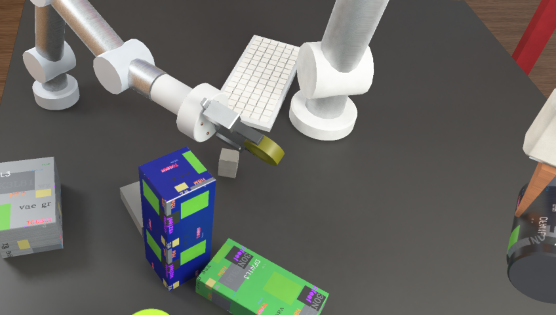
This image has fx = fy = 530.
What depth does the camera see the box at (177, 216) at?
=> 661 mm
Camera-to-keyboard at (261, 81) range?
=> 1126 mm
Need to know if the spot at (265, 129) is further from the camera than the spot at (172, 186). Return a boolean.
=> true
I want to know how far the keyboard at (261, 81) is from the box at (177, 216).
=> 530 mm
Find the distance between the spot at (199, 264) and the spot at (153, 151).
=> 276 mm
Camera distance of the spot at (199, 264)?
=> 781 mm
